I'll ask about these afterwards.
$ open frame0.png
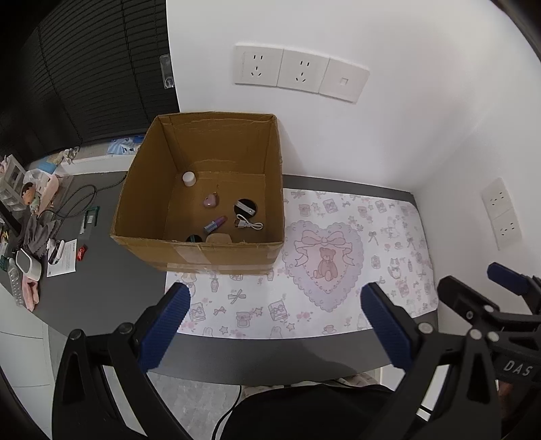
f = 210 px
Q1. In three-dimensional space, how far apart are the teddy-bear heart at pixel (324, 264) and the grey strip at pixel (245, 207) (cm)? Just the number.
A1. 24.9

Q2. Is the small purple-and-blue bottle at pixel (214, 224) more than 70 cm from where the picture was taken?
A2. No

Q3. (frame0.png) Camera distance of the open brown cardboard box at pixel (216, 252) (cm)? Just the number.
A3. 31.1

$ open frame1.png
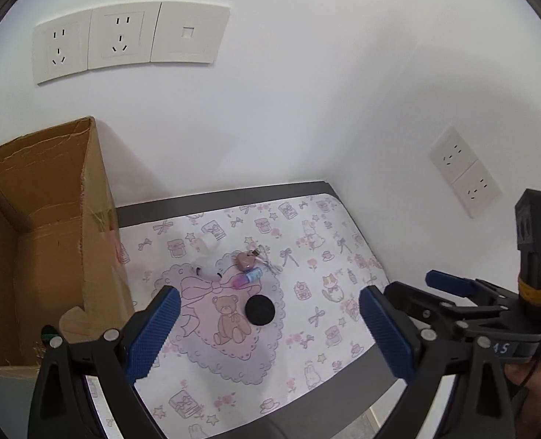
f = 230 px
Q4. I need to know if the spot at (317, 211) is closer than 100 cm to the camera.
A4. Yes

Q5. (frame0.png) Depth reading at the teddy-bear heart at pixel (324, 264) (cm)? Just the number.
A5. 52.0

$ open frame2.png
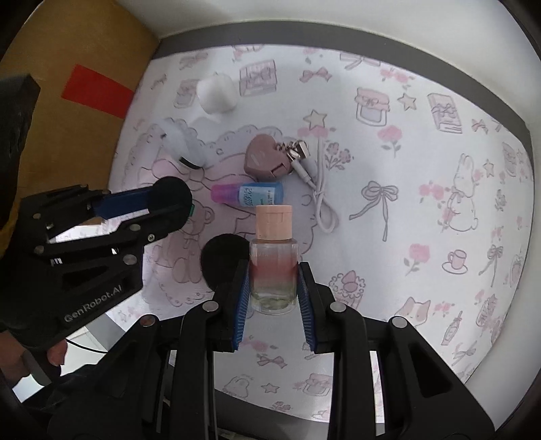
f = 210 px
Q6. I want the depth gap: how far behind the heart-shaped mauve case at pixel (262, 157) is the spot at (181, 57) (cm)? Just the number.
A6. 4.4

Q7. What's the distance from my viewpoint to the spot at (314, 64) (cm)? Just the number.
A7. 15.8

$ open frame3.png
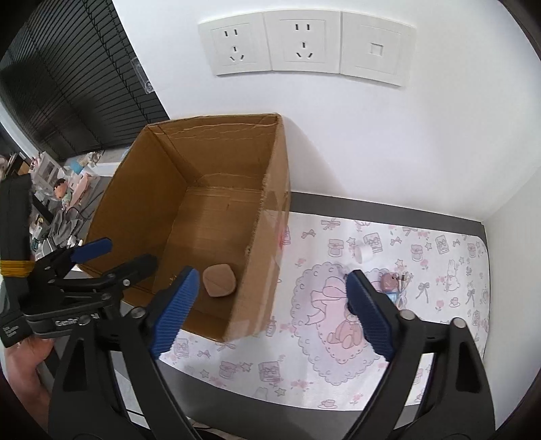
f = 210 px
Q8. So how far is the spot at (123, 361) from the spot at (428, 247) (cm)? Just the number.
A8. 78.3

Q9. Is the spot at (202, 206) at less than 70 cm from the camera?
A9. Yes

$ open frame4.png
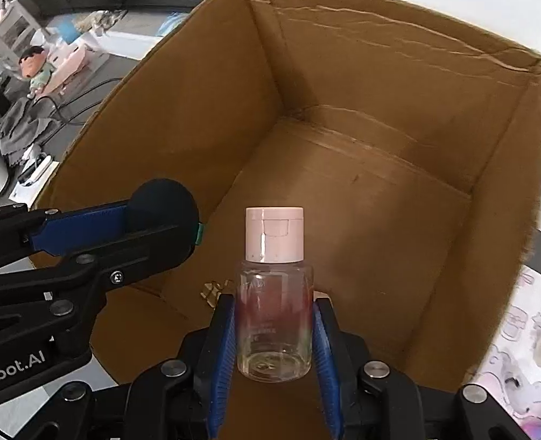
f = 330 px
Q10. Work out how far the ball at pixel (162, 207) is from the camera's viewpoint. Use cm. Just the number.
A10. 14.6

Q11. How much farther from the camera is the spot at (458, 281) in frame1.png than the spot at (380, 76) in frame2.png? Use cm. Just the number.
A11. 2.3

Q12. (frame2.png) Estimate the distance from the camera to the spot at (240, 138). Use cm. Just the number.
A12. 17.5

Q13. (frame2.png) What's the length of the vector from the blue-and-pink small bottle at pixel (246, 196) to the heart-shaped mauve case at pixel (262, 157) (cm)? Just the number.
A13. 3.1

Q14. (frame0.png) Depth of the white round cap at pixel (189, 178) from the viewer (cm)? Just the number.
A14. 52.4

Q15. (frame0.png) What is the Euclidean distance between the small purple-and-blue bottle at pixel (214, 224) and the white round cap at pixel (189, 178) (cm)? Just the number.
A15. 15.5

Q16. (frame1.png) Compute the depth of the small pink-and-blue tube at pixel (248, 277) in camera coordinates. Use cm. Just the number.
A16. 38.9

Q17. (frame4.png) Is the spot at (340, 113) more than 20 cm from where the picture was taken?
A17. Yes

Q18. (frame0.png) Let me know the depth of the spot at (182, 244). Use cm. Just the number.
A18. 27.5

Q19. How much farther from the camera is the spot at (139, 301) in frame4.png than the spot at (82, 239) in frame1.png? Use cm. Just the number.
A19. 16.4

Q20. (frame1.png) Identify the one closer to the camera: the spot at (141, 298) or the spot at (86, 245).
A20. spot at (86, 245)

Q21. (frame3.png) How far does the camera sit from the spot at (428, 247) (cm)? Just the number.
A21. 36.3

